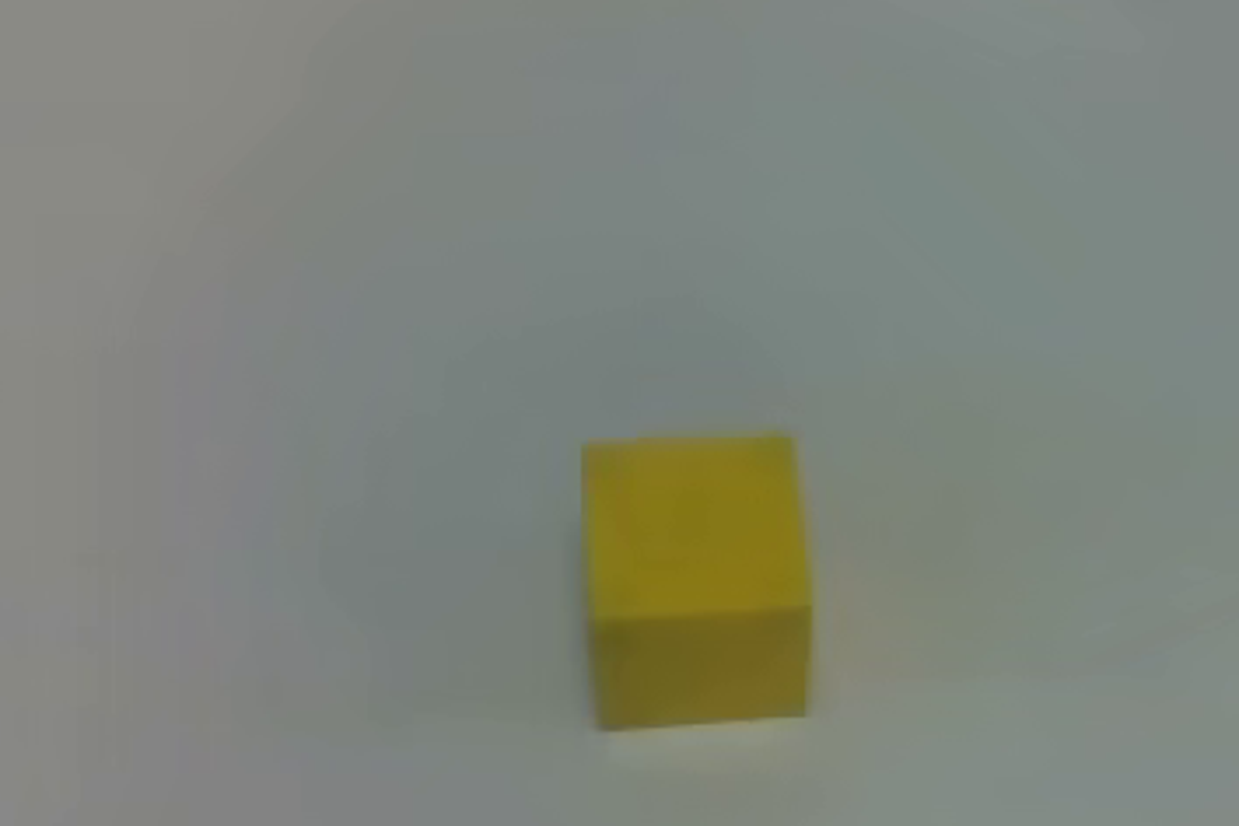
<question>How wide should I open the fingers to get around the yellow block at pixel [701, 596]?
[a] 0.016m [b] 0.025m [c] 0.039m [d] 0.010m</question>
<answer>[c] 0.039m</answer>
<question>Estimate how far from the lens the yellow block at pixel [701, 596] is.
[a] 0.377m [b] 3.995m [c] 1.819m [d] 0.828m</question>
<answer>[a] 0.377m</answer>
